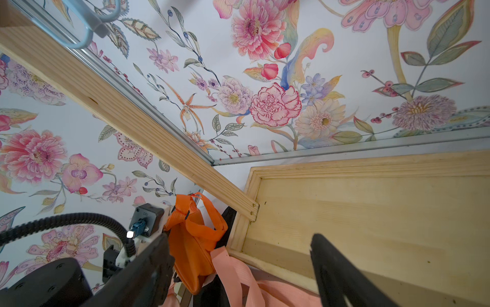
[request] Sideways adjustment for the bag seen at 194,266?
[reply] 93 millimetres left, roughly.
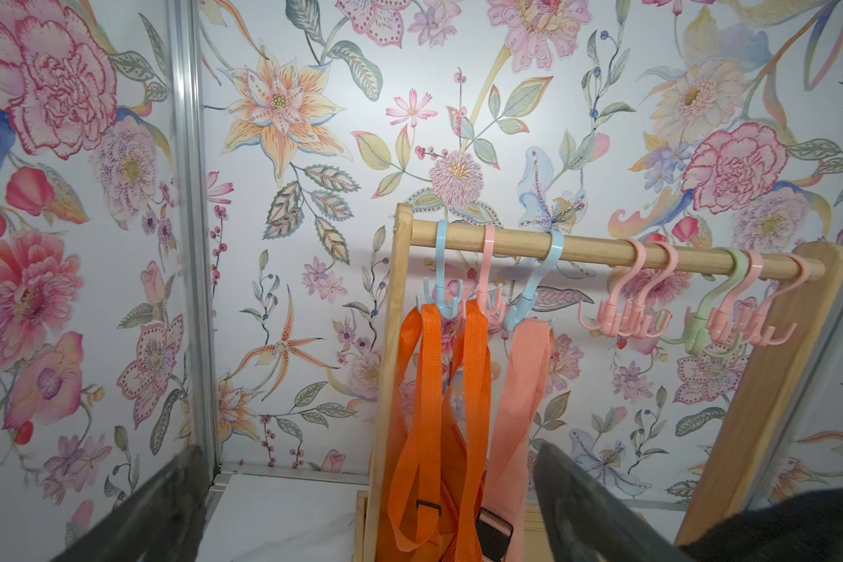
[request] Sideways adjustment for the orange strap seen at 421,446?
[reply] 58 millimetres right, roughly.
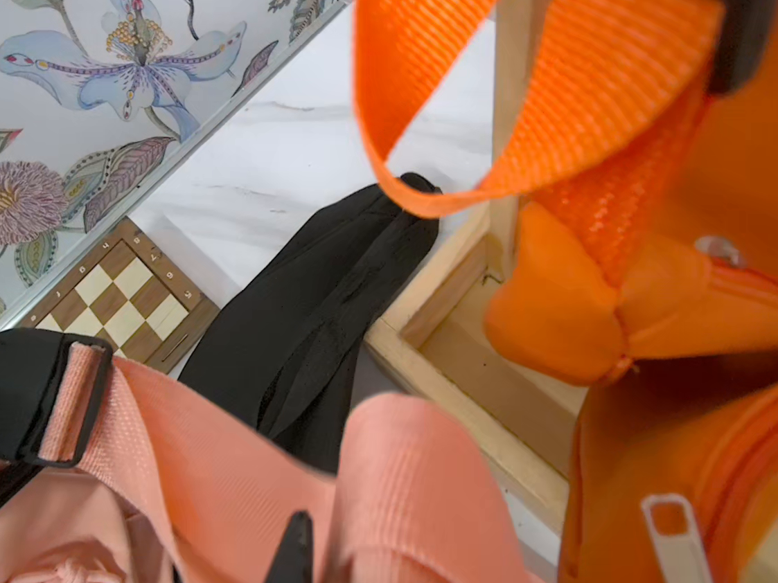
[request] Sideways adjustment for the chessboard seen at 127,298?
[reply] 157 millimetres left, roughly.
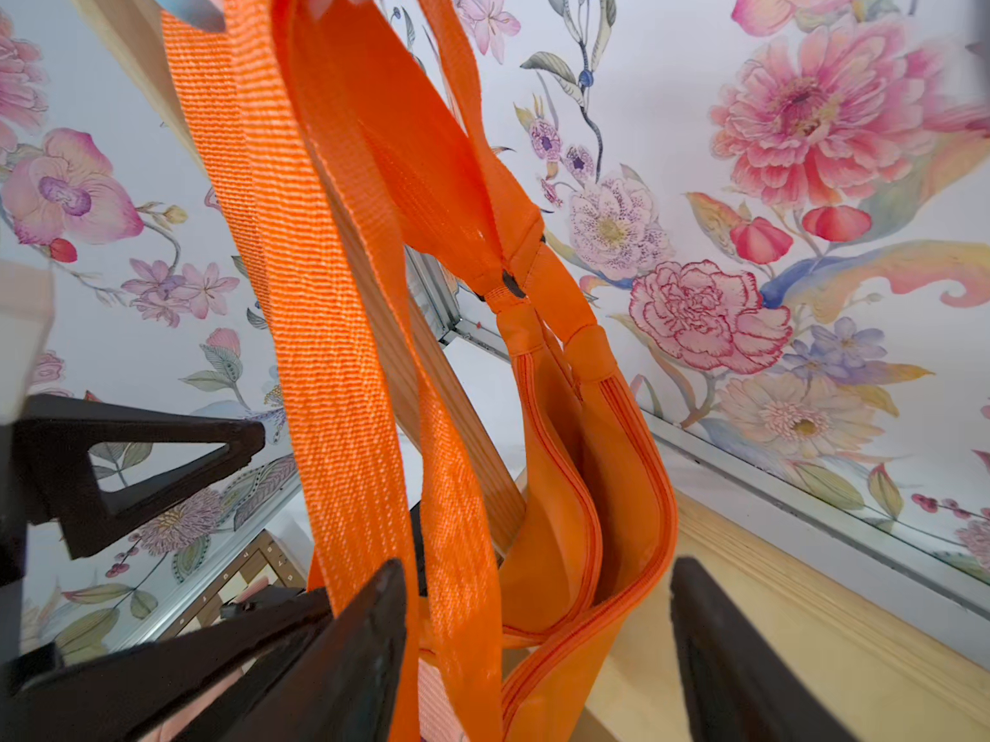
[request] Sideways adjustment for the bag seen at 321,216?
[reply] 49 millimetres left, roughly.
